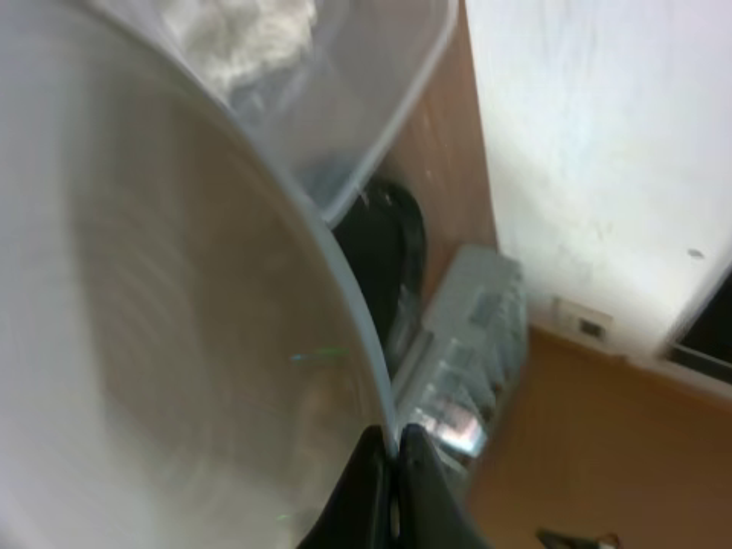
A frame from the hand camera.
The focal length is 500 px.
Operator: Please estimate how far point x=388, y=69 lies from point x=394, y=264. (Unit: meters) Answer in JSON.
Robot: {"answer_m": 0.314}
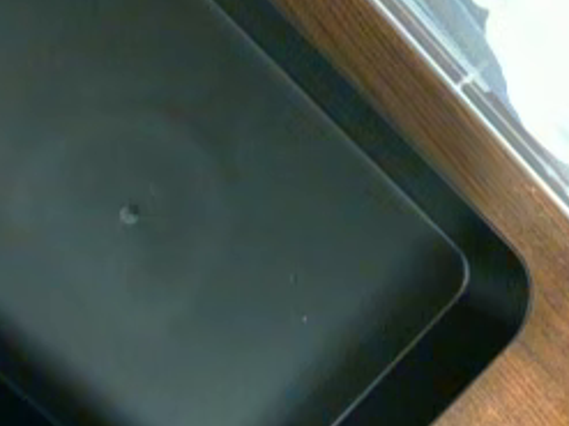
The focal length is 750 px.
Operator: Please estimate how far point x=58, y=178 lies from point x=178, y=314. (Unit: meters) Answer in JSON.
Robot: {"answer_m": 0.073}
